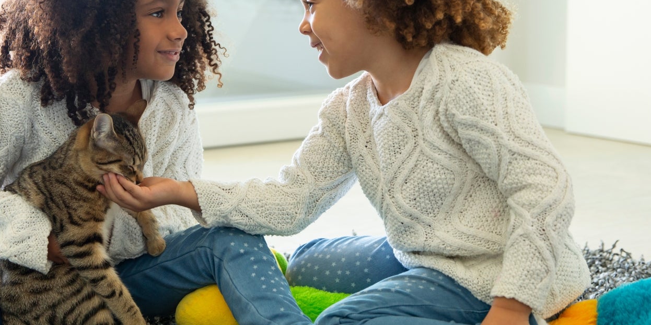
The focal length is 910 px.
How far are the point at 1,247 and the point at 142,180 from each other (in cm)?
25

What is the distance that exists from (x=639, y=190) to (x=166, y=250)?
1776 millimetres

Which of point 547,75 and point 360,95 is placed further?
point 547,75

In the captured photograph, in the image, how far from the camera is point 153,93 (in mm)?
1712

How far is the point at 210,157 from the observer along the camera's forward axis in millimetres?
3454

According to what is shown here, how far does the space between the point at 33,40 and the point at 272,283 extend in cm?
62

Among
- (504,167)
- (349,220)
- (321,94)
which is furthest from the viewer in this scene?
(321,94)

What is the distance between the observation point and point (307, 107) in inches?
152

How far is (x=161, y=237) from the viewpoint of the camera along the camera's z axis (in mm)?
1659

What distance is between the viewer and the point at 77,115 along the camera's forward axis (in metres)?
1.61

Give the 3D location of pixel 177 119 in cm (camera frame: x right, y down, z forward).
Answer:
(-28, -8, 172)

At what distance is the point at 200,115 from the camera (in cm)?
359

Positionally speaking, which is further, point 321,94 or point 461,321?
point 321,94

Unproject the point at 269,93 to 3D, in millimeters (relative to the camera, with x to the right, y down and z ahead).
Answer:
(-239, -295, 3864)

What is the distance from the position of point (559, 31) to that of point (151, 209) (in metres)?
2.88

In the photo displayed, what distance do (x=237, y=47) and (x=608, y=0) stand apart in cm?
151

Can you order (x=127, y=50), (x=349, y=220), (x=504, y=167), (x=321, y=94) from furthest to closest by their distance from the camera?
1. (x=321, y=94)
2. (x=349, y=220)
3. (x=127, y=50)
4. (x=504, y=167)

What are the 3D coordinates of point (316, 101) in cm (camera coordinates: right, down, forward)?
(-4, -26, 391)

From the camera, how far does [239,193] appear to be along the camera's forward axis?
5.13 ft

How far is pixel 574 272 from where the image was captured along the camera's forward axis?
1.43 meters

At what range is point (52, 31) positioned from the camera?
158 centimetres

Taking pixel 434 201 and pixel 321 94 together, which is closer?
pixel 434 201

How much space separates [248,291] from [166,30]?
1.64 feet
